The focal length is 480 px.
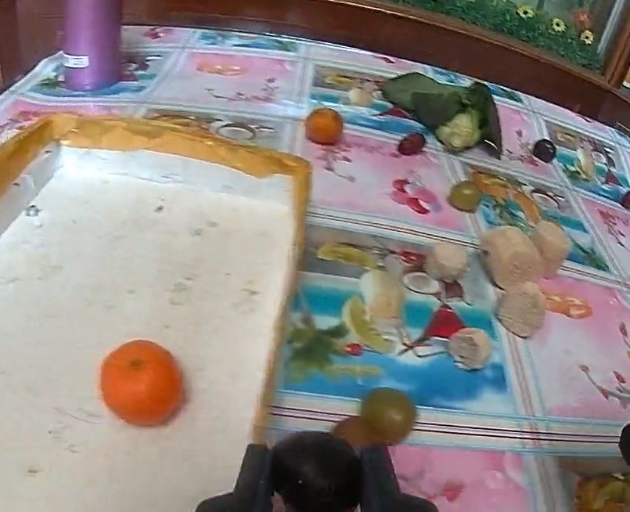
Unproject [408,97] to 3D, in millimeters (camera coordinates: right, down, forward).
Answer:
(98, -170, 485)

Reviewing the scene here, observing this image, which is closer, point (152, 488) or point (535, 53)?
point (152, 488)

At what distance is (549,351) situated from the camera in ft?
0.871

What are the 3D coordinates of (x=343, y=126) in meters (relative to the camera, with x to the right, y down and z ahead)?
(0.024, -0.111, 0.400)

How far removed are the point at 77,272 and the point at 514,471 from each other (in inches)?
9.82

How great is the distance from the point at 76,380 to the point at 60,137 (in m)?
0.176

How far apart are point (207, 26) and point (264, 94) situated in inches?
34.54

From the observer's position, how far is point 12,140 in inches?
9.76

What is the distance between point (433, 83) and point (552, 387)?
0.345 meters

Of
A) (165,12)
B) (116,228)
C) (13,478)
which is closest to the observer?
(13,478)

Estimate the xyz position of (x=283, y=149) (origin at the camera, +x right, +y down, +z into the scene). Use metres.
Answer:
(-0.025, -0.086, 0.383)

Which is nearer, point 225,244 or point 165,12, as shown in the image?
point 225,244

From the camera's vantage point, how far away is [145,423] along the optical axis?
7.25 inches

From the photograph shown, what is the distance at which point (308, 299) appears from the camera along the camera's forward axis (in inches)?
10.26

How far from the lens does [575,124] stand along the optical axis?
56.1 centimetres

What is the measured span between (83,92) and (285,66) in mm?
219

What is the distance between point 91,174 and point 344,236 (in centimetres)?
17.7

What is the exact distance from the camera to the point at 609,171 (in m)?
0.520

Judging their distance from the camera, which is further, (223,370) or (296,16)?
(296,16)

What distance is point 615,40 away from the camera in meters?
1.169

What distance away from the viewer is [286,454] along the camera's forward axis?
0.361ft

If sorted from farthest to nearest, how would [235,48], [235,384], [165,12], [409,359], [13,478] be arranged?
[165,12], [235,48], [409,359], [235,384], [13,478]

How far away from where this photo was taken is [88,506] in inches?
5.97
